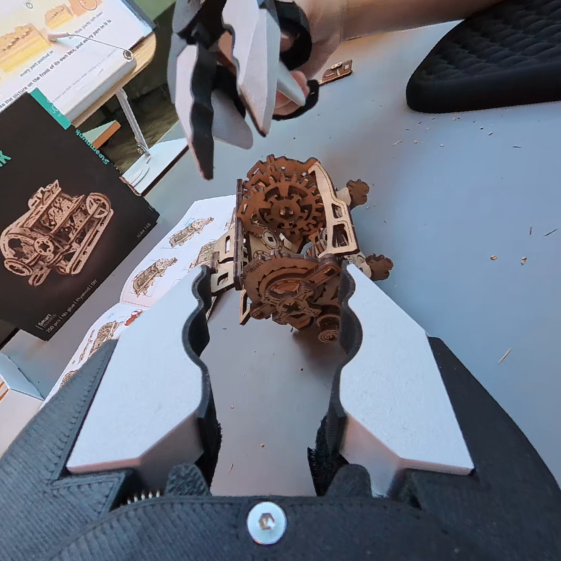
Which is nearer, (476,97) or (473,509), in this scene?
(473,509)

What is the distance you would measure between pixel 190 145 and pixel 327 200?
96mm

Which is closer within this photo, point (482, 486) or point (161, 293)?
point (482, 486)

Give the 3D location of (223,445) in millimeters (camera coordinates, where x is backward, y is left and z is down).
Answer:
(-176, 32, 92)

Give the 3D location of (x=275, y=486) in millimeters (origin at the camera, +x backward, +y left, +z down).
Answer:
(-150, 3, 98)

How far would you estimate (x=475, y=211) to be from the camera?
0.193 m

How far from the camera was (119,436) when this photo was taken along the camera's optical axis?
0.213 ft

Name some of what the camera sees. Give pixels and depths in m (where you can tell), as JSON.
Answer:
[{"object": "grey table", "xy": [519, 327], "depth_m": 0.143}, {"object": "wooden model", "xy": [302, 252]}]

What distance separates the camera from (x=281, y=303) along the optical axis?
0.148 m

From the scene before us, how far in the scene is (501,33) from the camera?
0.263m

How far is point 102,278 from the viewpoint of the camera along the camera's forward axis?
0.390m

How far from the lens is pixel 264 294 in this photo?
5.80 inches

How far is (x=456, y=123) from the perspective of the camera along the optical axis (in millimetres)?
251

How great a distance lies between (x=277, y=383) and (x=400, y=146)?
209 millimetres

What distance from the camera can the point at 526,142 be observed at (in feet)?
0.680

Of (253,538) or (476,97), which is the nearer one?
(253,538)

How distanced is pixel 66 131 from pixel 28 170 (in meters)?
0.054

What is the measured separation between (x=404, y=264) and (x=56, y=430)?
0.180m
